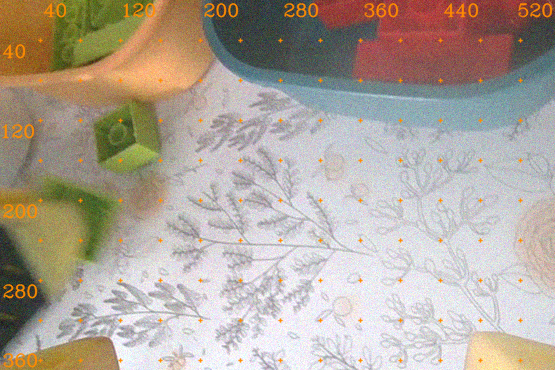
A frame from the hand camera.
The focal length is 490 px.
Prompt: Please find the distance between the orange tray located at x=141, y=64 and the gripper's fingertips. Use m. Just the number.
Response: 0.198

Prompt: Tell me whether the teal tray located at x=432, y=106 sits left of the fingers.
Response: nope

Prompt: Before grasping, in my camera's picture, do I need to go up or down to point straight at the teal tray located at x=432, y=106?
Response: up

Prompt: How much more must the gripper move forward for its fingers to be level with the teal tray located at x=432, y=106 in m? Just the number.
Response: 0.093

